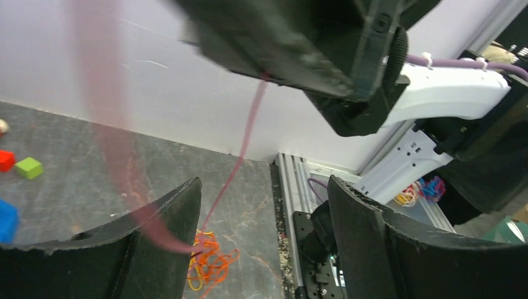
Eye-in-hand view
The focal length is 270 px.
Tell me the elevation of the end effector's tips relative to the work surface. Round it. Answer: 37cm
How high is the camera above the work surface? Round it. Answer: 47cm
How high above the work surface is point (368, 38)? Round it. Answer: 46cm
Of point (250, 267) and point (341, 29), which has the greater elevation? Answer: point (341, 29)
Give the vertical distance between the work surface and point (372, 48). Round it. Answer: 46cm
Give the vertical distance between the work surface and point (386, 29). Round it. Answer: 46cm
